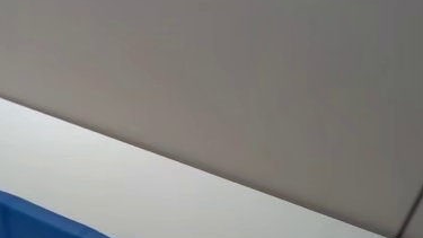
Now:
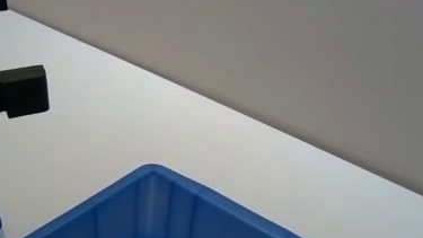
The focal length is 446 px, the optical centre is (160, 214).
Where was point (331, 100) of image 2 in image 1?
[155, 108]
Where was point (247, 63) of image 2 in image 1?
[81, 80]
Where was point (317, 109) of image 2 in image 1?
[146, 117]
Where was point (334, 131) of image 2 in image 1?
[164, 135]
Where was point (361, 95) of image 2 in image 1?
[178, 100]
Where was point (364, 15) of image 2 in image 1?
[166, 30]
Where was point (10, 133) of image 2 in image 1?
out of view
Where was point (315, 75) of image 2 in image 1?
[138, 86]
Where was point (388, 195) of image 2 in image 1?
[211, 187]
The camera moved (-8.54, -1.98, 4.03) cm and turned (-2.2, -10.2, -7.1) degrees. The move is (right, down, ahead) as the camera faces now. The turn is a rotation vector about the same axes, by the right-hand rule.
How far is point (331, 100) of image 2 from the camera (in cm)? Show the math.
Match in image 1: (155, 108)
Lens distortion: small
Without the rotation = (155, 108) rotated by (2.2, 10.2, 7.1) degrees = (250, 93)
Shift in x = 250 - 331 = -81 px
Pixels from centre = 250 - 160 = 90 px
Depth = (focal length * move right - pixels from centre * move ahead) / shift = (446 * (-8.54) - 90 * 4.03) / (-81) = (-3808.84 - 362.7) / (-81) = -4171.54 / (-81) = 51.5 cm
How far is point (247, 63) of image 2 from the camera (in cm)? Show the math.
Match in image 1: (81, 80)
Lens distortion: small
Without the rotation = (81, 80) rotated by (2.2, 10.2, 7.1) degrees = (179, 59)
Shift in x = 179 - 247 = -68 px
Pixels from centre = 179 - 160 = 19 px
Depth = (focal length * move right - pixels from centre * move ahead) / shift = (446 * (-8.54) - 19 * 4.03) / (-68) = (-3808.84 - 76.57) / (-68) = -3885.41 / (-68) = 57.1 cm
